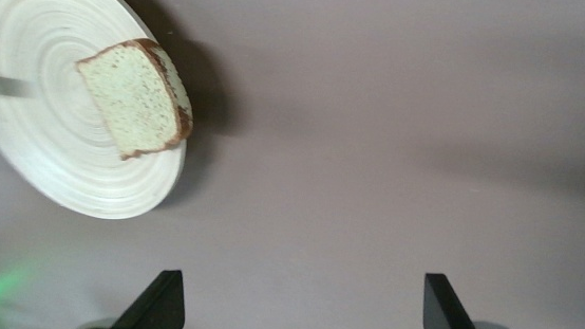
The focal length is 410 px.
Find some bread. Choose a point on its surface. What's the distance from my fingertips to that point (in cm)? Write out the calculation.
Where the fingertips would meet: at (307, 282), depth ≈ 16.4 cm
Bread: at (133, 95), depth ≈ 39.1 cm
Forward = object depth − fingertip depth = 39.1 − 16.4 = 22.7 cm
Right of the fingertips ≈ -18.2 cm
Down from the fingertips ≈ -9.6 cm
Total distance = √(forward² + right² + down²) = √(22.7² + (-18.2)² + (-9.6)²) = 30.6 cm
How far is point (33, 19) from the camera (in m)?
0.44
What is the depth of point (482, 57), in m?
0.33
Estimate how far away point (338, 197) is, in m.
0.43
